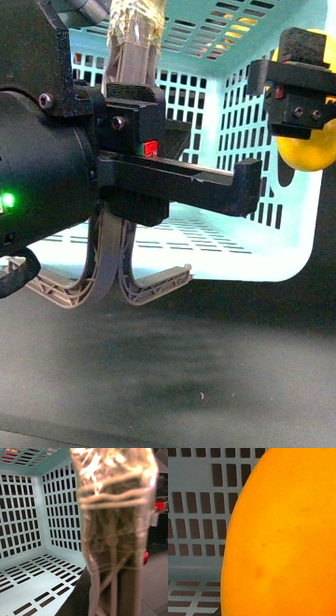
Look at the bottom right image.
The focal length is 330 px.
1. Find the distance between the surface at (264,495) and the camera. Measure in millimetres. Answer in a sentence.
The z-distance from the camera to the surface at (264,495) is 69mm.
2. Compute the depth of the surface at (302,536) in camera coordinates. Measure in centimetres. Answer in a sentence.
Looking through the camera, the surface at (302,536) is about 6.2cm away.
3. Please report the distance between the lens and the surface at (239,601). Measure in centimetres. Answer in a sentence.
The surface at (239,601) lies at roughly 7.0cm from the camera.
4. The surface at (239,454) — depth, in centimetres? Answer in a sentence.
In this image, the depth of the surface at (239,454) is roughly 30.0cm.
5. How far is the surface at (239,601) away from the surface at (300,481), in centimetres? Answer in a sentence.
The segment joining the surface at (239,601) and the surface at (300,481) has a length of 2.8cm.
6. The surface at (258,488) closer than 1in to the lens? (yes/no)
No
